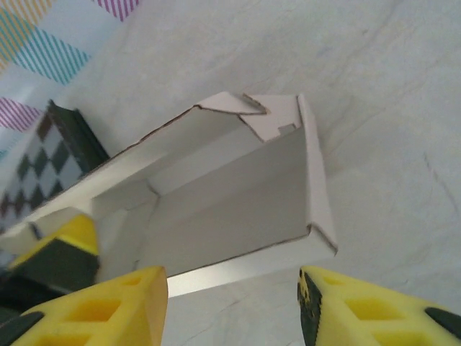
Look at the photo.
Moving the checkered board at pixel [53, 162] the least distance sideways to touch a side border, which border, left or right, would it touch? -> left
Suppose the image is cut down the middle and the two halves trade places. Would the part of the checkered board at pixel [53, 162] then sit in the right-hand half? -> yes
